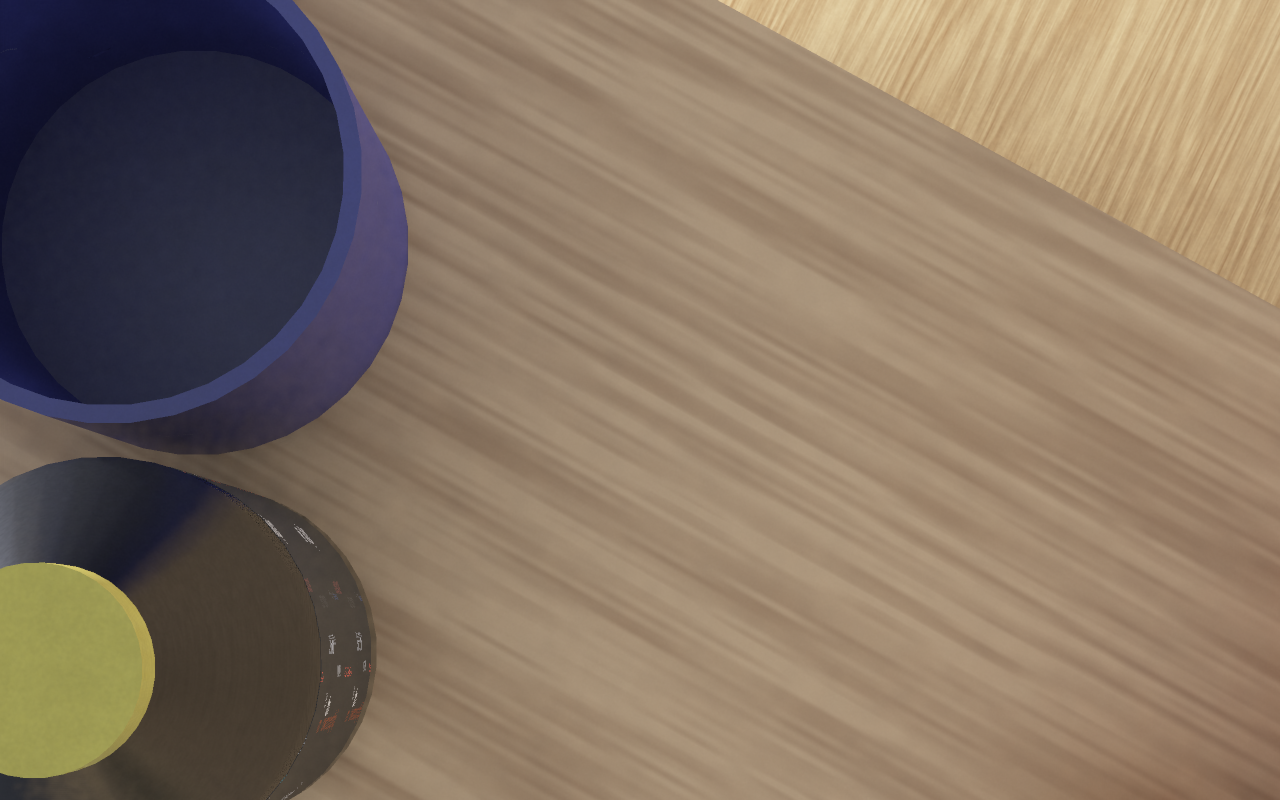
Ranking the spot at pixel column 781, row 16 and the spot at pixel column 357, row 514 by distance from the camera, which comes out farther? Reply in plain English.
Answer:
The spot at pixel column 781, row 16, it's more distant.
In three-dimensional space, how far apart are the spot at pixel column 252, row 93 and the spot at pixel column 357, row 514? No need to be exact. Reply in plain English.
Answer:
That's roughly 9 cm.
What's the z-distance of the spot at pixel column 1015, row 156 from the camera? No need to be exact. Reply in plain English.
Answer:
Around 120 cm.
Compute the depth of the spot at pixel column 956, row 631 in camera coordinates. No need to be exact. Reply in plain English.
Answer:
Around 68 cm.
